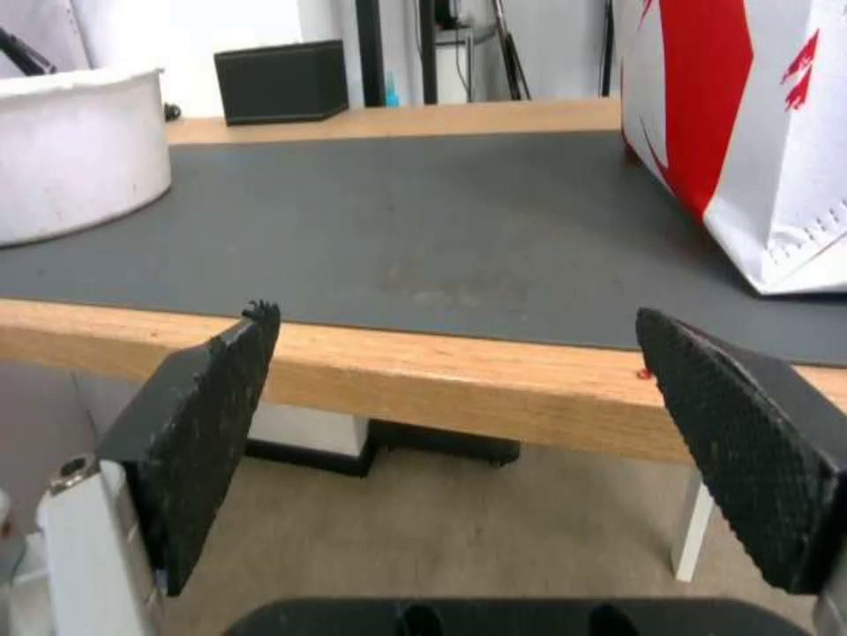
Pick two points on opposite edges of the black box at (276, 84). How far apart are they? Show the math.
True size: about 22.4 cm
Edges: (220, 91), (345, 77)
Size in pixels = sqrt((345 - 220)^2 + (91 - 77)^2) = 126 px
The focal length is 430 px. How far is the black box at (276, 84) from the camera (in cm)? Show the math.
Distance = focal length * true size / size in pixels = 430 * 22.4 / 126 = 76.4 cm
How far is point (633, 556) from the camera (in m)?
1.04
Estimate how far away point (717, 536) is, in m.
1.06
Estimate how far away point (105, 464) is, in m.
0.07
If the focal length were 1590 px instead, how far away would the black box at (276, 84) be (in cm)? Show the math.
Distance = focal length * true size / size in pixels = 1590 * 22.4 / 126 = 282.7 cm
